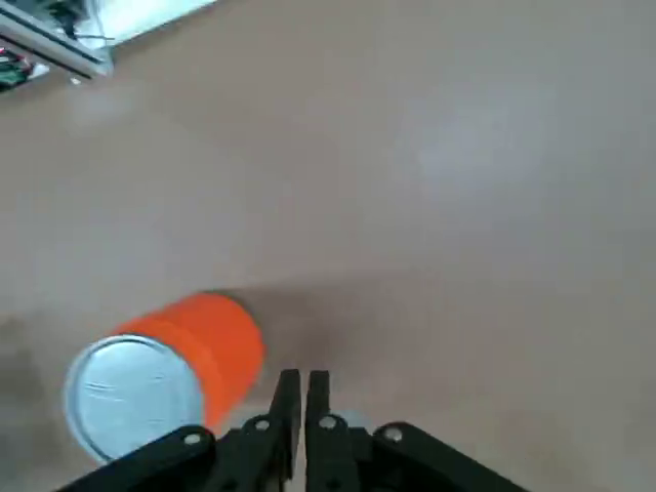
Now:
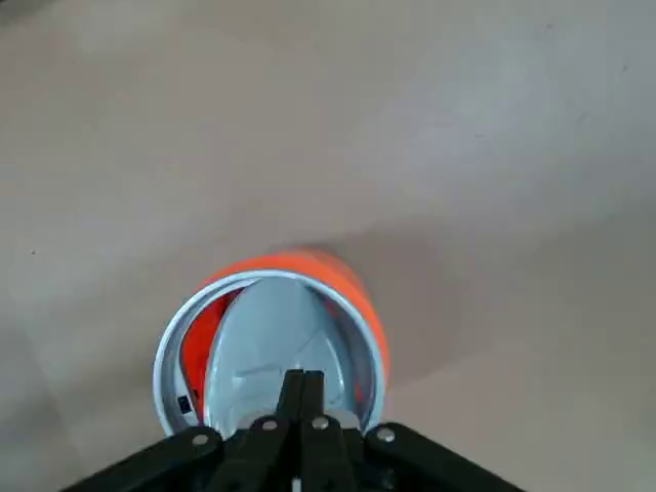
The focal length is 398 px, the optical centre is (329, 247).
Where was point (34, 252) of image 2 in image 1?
[30, 268]
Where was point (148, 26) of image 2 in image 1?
[117, 110]
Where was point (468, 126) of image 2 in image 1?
[349, 213]
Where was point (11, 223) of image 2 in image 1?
[16, 246]
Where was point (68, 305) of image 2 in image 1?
[51, 310]
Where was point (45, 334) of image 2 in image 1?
[35, 328]
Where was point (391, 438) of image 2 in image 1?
on the gripper
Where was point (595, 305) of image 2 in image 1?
[436, 365]
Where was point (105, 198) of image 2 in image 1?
[80, 236]
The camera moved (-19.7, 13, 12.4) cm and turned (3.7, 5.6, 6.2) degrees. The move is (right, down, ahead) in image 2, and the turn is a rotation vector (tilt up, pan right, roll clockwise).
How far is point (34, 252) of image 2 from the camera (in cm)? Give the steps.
In image 1: (30, 268)
Lens distortion: small
With the camera's turn undone = (30, 268) rotated by (-3.7, -5.6, -6.2) degrees = (-33, 334)
Shift in y = 334 - 252 = 82 px
Pixels from centre = 334 - 247 = 87 px
Depth = (focal length * move down - pixels from centre * move ahead) / shift = (398 * 13 - 87 * 12.4) / 82 = (5174 - 1078.8) / 82 = 4095.2 / 82 = 49.9 cm
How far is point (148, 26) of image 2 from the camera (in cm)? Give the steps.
In image 1: (117, 110)
Lens distortion: small
With the camera's turn undone = (117, 110) rotated by (-3.7, -5.6, -6.2) degrees = (56, 157)
Shift in y = 157 - 26 = 131 px
Pixels from centre = 157 - 247 = -90 px
Depth = (focal length * move down - pixels from centre * move ahead) / shift = (398 * 13 - (-90) * 12.4) / 131 = (5174 - (-1116)) / 131 = 6290 / 131 = 48.0 cm
